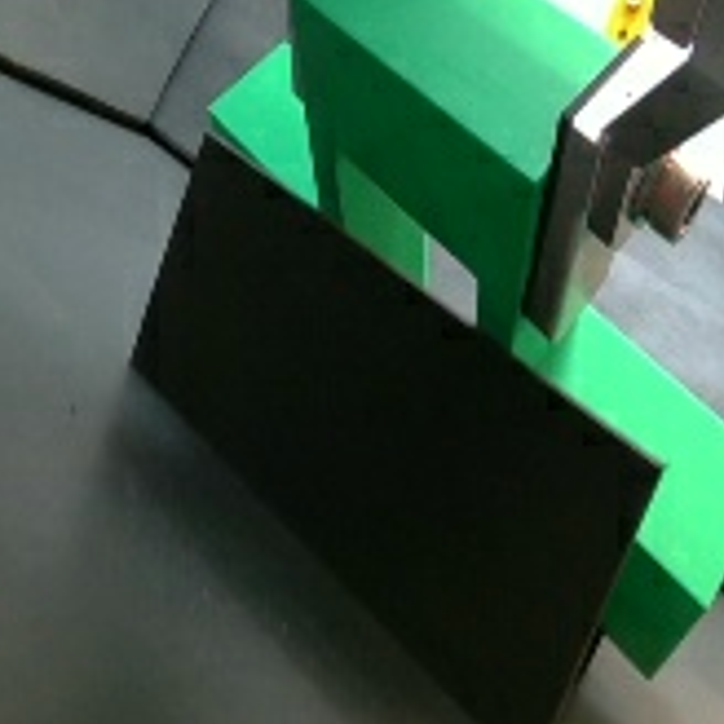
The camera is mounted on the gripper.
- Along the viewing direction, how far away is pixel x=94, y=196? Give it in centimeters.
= 28.9
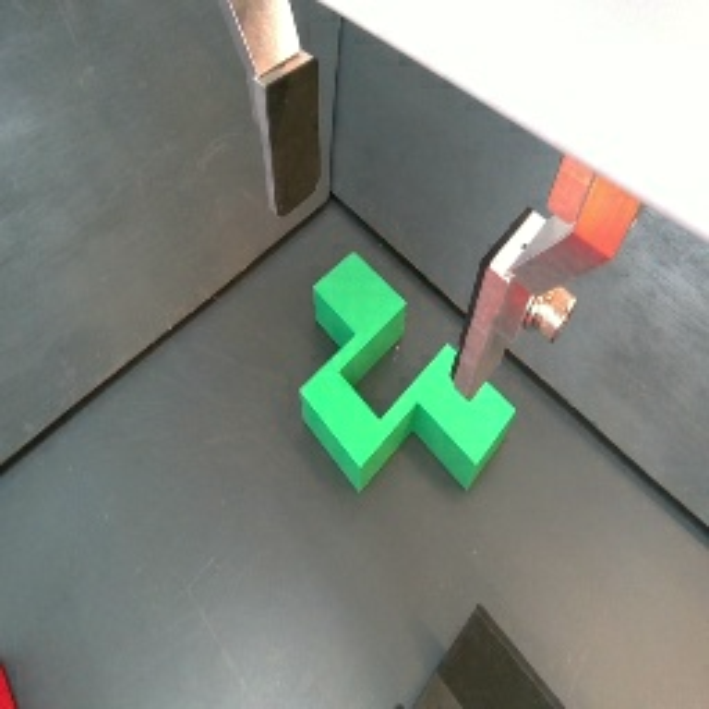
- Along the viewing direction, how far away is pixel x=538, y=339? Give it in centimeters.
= 33.4
